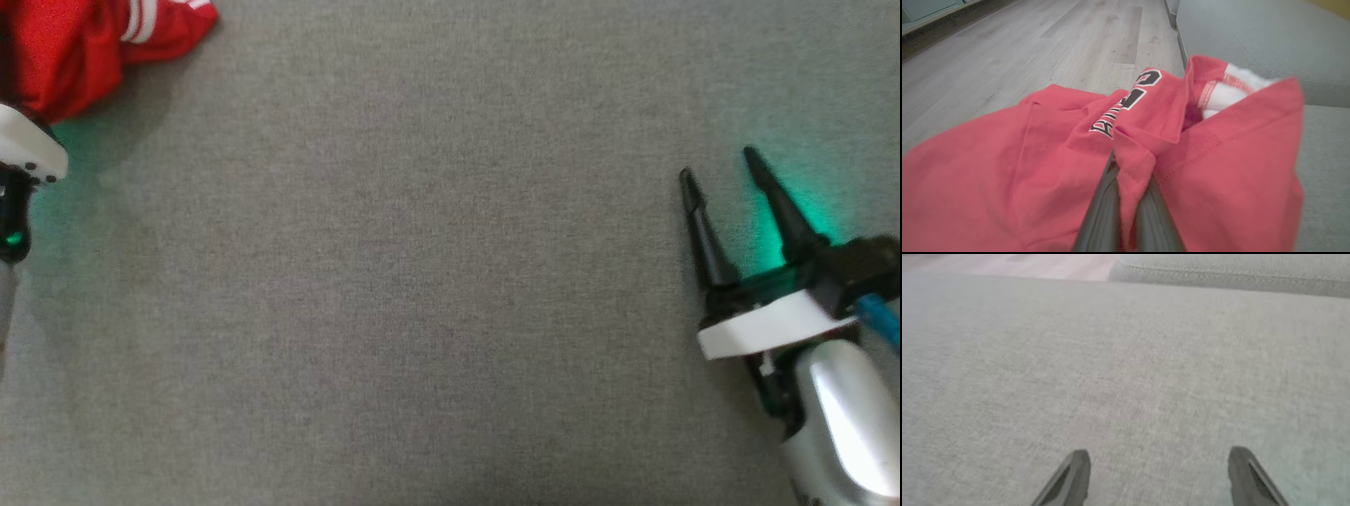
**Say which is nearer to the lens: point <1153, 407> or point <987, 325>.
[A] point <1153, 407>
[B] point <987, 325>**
A

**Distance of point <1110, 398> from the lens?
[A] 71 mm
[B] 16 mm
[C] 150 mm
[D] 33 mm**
C

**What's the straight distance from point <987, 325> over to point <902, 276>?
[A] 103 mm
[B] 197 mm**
B

